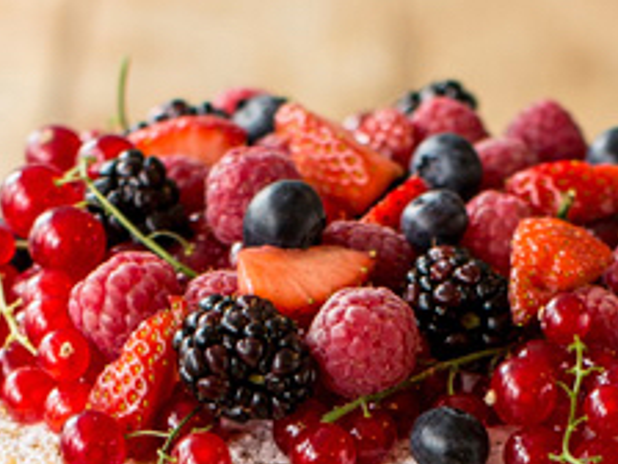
The raspberry at (365, 341) has a width of 2 cm.
The true width of the blackberry at (244, 360) is 2 cm.
The distance from the camera to the blackberry at (244, 360) is 71 cm.
